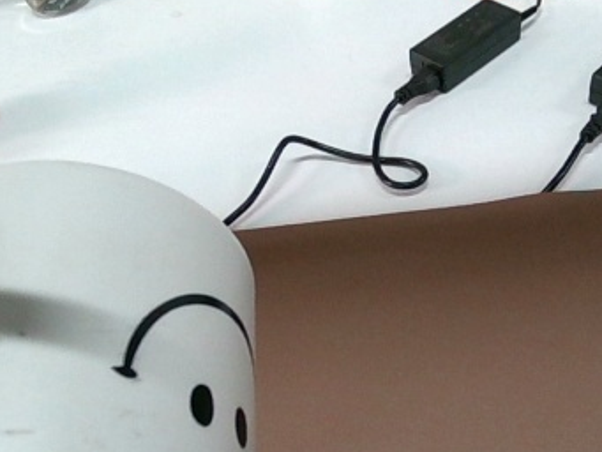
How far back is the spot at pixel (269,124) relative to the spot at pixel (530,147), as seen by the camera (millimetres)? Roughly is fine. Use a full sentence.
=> Depth-wise, the spot at pixel (269,124) exceeds the spot at pixel (530,147) by 90 millimetres.
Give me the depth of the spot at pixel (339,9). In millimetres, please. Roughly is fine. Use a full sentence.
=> The spot at pixel (339,9) has a depth from the camera of 751 millimetres.
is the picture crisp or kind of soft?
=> it's a bit soft and grainy, but the main things are still easy to make out.
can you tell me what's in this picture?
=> a white rounded object with an upside-down smiley face sits in front of a white surface with a black power adapter and cables on it, next to a plain brown area.
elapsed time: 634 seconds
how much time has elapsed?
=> 634 seconds have elapsed.
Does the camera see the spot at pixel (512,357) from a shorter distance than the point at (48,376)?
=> no
